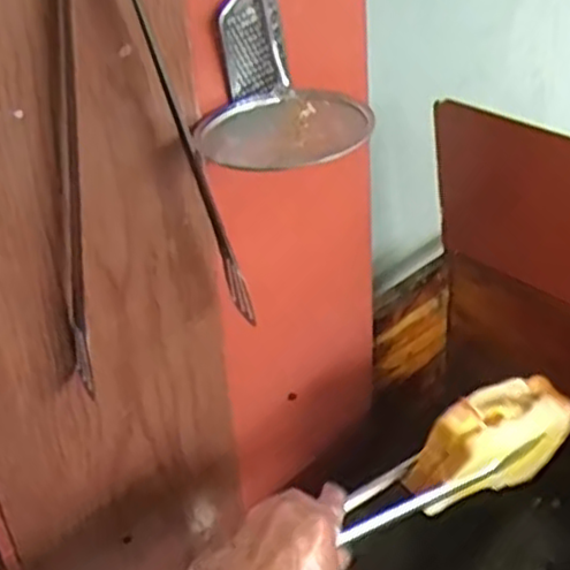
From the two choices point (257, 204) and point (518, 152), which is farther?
point (518, 152)

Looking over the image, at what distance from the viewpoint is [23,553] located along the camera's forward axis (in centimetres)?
62.7

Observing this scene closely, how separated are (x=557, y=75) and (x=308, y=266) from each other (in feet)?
1.951

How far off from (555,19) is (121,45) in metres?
0.720

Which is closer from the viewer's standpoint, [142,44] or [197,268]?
[142,44]

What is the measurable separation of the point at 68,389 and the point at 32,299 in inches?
3.25

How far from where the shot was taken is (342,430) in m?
0.869

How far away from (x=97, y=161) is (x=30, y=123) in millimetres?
43

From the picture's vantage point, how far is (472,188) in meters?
0.840

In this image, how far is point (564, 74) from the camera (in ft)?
3.497

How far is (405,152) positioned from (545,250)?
191mm

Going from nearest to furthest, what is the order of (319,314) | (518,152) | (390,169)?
1. (319,314)
2. (518,152)
3. (390,169)

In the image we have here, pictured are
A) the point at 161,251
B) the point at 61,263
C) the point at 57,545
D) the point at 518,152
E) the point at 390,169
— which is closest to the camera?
the point at 61,263

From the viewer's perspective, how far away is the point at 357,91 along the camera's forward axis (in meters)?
0.653

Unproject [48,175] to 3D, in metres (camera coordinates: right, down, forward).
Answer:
(-0.142, -0.066, 0.483)

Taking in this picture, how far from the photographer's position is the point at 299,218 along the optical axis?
628 millimetres

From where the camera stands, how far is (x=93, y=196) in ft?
1.626

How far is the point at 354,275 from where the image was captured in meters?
0.731

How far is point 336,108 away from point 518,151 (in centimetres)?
31.9

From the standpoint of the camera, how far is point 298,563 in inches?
20.94

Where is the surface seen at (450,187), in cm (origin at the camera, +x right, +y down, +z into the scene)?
(18.2, -10.7, 85.2)

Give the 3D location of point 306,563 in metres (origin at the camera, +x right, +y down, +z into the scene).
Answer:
(0.015, 0.183, 0.534)

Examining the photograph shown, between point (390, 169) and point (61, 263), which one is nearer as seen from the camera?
point (61, 263)
